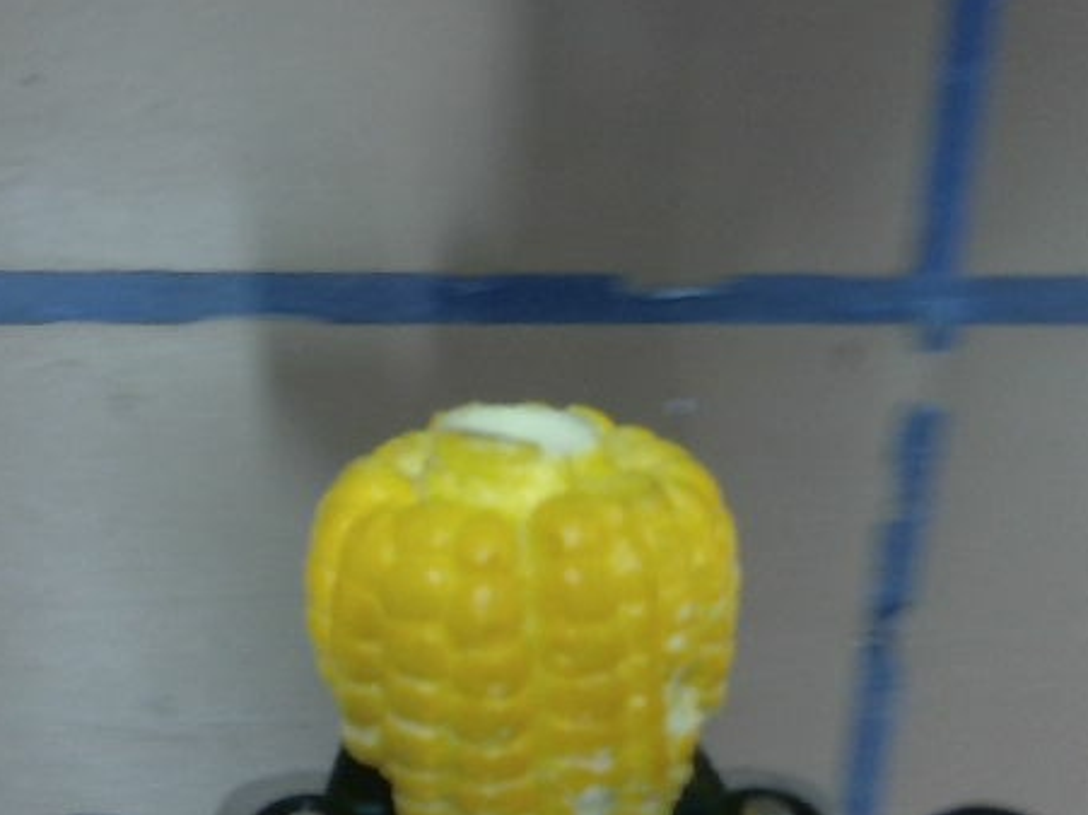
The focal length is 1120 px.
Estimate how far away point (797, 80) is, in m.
0.209
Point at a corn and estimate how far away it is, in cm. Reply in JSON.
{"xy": [524, 563], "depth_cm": 10.8}
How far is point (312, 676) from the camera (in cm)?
23.1
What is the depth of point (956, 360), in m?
0.225
